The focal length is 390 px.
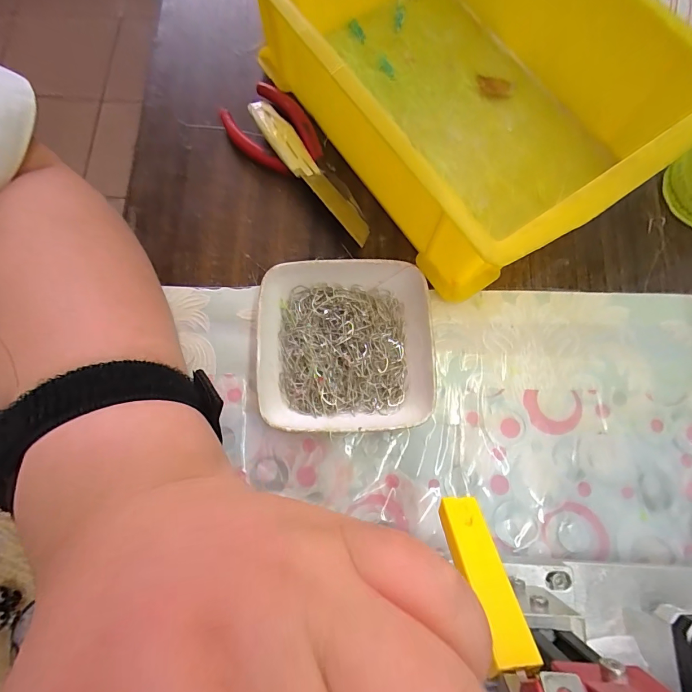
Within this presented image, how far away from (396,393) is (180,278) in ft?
0.506

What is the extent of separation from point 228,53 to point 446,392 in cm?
29.4

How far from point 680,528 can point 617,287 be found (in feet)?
0.474

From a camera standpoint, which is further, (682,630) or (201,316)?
(201,316)

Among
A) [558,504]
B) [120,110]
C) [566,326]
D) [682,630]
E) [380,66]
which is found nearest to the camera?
[682,630]

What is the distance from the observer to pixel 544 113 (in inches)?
11.36

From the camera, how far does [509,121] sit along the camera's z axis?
0.277 meters

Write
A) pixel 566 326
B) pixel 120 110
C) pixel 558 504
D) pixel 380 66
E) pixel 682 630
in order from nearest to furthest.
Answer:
pixel 682 630, pixel 558 504, pixel 566 326, pixel 380 66, pixel 120 110

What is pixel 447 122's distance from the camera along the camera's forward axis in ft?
0.893

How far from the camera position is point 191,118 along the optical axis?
0.897ft

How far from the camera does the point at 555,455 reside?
8.89 inches

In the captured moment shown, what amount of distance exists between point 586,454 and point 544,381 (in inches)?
1.84

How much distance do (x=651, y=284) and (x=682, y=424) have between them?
9.0cm

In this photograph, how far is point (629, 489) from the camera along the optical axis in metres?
0.223

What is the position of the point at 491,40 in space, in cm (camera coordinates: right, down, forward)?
(10.7, -22.4, 28.5)

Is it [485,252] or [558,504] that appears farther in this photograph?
[558,504]

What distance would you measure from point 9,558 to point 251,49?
337mm

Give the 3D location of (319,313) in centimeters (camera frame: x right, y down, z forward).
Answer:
(-1.6, -1.9, 22.8)

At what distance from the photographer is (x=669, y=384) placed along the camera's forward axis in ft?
0.779

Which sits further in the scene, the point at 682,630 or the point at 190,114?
the point at 190,114

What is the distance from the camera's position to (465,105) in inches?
10.77

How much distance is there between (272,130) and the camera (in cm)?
25.3

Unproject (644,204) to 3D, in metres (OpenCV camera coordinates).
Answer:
(0.203, -0.097, 0.264)
